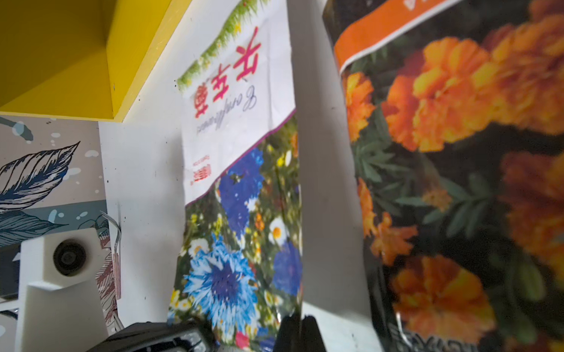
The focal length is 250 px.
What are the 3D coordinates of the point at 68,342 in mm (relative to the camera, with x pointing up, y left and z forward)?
(-94, 128, 157)

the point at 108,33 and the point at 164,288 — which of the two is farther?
the point at 108,33

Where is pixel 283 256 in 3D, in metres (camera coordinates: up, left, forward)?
(-0.030, -0.001, 0.099)

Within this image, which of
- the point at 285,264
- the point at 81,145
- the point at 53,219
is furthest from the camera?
the point at 81,145

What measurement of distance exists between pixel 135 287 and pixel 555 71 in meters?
0.532

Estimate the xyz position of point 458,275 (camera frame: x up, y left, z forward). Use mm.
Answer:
(-26, -50, 68)

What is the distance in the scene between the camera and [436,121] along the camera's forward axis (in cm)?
7.1

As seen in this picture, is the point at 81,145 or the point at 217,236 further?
the point at 81,145

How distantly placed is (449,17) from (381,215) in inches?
2.23

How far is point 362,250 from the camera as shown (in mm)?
96

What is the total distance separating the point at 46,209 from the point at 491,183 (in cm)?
82.3

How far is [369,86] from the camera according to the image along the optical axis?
0.085m

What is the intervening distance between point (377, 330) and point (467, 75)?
0.277ft

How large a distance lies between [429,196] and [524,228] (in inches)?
0.88

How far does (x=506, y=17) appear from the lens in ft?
0.193

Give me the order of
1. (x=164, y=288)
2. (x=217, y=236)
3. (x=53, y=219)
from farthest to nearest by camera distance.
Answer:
(x=53, y=219) > (x=164, y=288) > (x=217, y=236)

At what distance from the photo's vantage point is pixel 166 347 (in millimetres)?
133

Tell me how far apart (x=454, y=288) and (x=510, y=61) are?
5.7 centimetres

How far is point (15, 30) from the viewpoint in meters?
0.349

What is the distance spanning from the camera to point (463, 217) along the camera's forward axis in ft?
0.219

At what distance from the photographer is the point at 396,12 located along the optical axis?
7.8 centimetres

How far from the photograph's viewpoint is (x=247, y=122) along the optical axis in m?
0.122

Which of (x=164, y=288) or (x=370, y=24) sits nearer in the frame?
(x=370, y=24)
